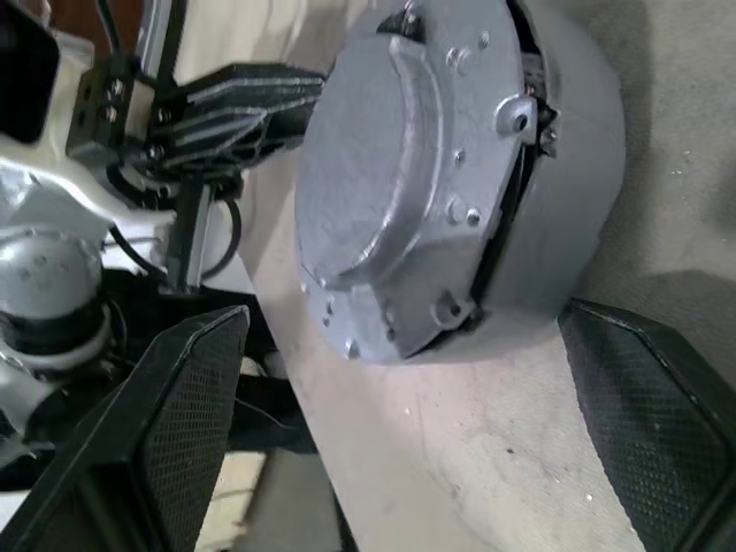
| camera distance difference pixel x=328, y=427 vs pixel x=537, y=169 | 0.13 m. |
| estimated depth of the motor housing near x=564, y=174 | 0.08 m. |
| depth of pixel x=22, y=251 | 0.23 m. |
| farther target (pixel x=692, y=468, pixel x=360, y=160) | Pixel x=360, y=160. |
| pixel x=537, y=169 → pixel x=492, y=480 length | 0.09 m. |
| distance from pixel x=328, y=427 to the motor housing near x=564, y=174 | 0.16 m. |
